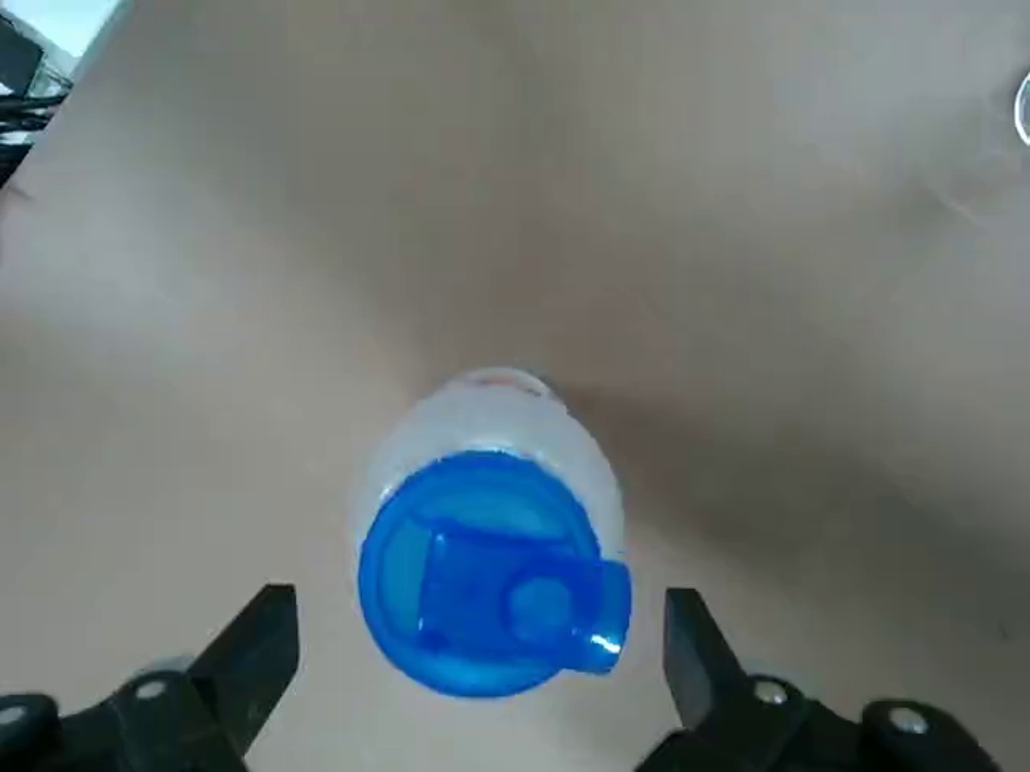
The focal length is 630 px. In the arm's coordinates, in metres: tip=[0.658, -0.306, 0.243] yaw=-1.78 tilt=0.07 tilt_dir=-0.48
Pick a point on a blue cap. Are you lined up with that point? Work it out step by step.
Blue cap: pixel (485, 571)
Where the gripper would land: (484, 597)
Error right in the picture ≈ 0.001 m
Error up in the picture ≈ 0.010 m
Picture right, in the arm's axes = (cos(yaw), sin(yaw)) = (cos(-1.78), sin(-1.78)) = (-0.208, -0.978)
Picture up, in the arm's axes = (-sin(yaw), cos(yaw)) = (0.978, -0.208)
Move = error right × picture right + error up × picture up = 0.001 × (-0.208, -0.978) + 0.010 × (0.978, -0.208) = (0.010, -0.003) m
Target = tip + move = (0.658, -0.306) + (0.010, -0.003) = (0.668, -0.309) m
Distance to move = √(0.010² + (-0.003)²) = 0.010 m
Lined up (within 0.02 m)? 0.010 < 0.02, so yes
